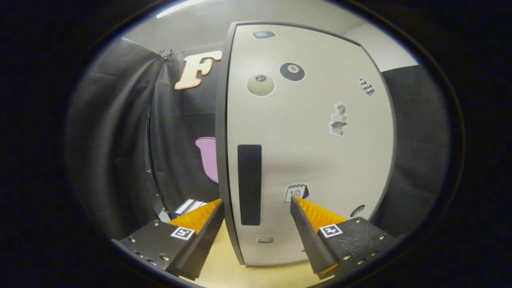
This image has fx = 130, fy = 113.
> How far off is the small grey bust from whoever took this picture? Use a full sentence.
The small grey bust is at a depth of 7.4 inches.
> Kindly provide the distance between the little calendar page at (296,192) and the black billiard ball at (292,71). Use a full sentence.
The distance separating the little calendar page and the black billiard ball at (292,71) is roughly 9.2 inches.
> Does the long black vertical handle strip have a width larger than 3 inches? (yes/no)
No.
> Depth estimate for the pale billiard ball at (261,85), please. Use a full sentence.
The z-distance from the camera to the pale billiard ball at (261,85) is 7.2 inches.
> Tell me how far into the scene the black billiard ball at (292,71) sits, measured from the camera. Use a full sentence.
In this image, the depth of the black billiard ball at (292,71) is roughly 7.0 inches.
